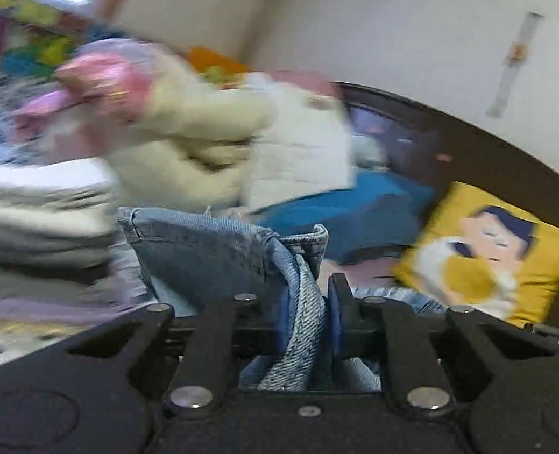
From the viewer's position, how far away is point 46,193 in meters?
0.45

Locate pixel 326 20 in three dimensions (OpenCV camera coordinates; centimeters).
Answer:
(19.6, -89.1, 156.0)

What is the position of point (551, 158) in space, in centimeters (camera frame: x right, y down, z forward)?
(75.0, -17.4, 91.0)

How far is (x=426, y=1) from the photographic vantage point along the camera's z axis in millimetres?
1215

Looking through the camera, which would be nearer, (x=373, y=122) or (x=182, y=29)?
(x=373, y=122)

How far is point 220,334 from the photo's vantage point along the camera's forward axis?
85 millimetres

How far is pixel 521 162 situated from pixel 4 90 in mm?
1808

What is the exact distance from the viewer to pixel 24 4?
115.9 centimetres

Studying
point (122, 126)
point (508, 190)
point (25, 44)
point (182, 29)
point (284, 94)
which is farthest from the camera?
point (182, 29)

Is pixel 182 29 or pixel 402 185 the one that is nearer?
pixel 402 185

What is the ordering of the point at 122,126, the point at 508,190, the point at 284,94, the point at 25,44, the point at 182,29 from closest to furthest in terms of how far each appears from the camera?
the point at 122,126, the point at 508,190, the point at 284,94, the point at 25,44, the point at 182,29

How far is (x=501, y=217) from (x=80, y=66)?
102.2 centimetres

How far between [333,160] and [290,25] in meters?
1.06

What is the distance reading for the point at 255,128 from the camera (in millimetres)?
999

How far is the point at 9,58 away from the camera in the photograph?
126.7 centimetres

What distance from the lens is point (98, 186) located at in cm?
49.1

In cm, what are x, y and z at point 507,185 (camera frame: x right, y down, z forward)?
(60.2, -9.8, 93.5)

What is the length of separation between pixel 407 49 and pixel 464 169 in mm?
537

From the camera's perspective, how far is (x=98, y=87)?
71.6 cm

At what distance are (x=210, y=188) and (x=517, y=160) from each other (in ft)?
2.68

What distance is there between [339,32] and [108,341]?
1.67 m

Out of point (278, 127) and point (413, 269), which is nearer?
point (413, 269)

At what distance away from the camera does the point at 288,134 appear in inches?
40.33
